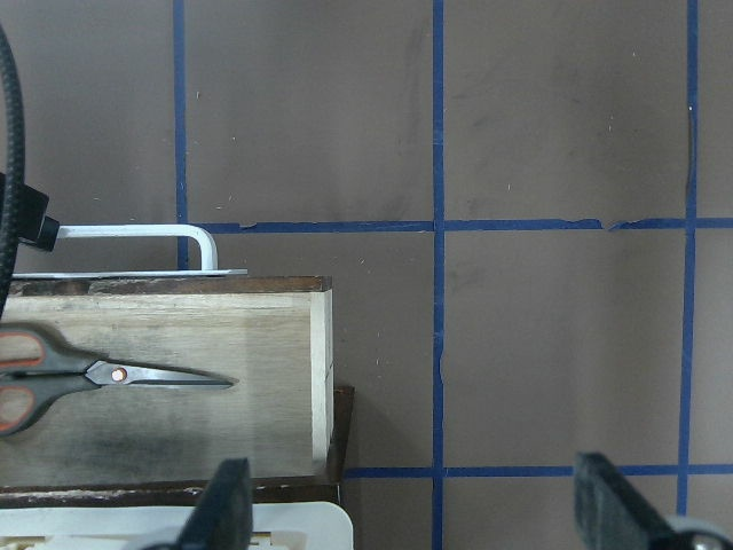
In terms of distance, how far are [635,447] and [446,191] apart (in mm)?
313

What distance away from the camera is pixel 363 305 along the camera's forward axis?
0.515m

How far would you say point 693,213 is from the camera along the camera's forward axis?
19.93 inches

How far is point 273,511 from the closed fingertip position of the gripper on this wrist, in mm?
158

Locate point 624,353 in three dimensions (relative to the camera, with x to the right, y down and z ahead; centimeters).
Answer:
(24.9, 7.5, 51.6)

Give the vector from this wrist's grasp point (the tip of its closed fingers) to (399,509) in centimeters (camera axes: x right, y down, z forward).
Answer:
(1.9, 17.3, 36.8)

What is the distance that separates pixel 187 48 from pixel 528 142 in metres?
0.334

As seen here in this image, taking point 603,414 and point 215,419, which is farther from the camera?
point 603,414

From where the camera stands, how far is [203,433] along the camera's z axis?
0.343 meters

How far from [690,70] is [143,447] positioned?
563mm

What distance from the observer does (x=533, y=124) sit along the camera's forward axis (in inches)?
19.76

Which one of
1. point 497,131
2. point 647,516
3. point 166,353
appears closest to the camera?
point 647,516

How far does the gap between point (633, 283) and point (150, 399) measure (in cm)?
43.6

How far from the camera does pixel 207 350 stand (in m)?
0.335

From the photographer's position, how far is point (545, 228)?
508mm

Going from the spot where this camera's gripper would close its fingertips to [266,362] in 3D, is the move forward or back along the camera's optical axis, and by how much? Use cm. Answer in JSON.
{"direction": "forward", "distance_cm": 17.6}

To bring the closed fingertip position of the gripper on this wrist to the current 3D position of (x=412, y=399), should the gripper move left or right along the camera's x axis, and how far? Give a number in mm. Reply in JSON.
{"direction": "right", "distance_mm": 32}

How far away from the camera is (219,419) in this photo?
342 mm

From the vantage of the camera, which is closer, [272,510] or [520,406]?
[272,510]

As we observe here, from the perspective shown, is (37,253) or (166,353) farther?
(37,253)

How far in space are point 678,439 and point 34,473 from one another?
1.813 feet

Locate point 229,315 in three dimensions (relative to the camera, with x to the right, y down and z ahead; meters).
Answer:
(-0.086, 0.024, 0.332)

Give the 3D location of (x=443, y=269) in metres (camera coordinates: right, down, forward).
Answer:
(0.073, -0.007, 0.512)

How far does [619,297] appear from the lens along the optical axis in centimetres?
51.2

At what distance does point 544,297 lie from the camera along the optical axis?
51.3 centimetres

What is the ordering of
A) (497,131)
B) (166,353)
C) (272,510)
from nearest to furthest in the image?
(272,510) < (166,353) < (497,131)

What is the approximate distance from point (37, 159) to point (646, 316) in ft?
1.985
